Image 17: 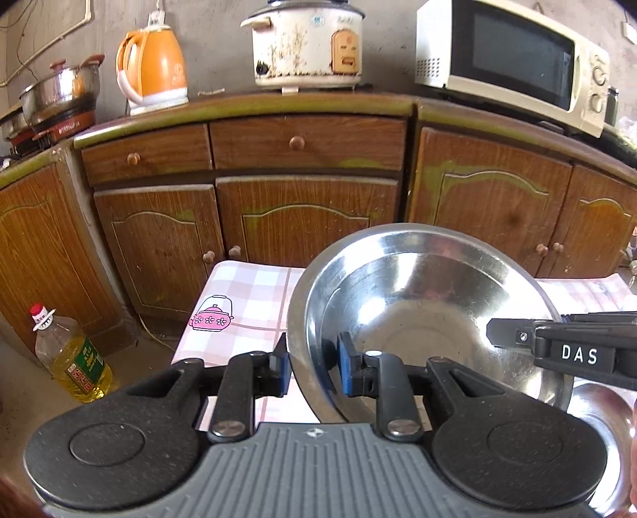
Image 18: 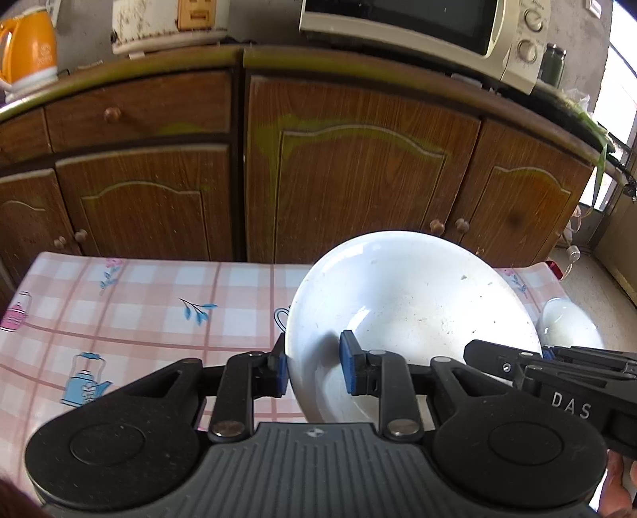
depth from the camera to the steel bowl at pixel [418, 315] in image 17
~19.2cm.
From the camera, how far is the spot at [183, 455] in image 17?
~4.9cm.
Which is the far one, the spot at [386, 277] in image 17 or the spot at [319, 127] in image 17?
The spot at [319, 127] in image 17.
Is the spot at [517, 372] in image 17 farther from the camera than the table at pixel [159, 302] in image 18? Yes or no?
No.
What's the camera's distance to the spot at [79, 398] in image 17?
~61.9cm.
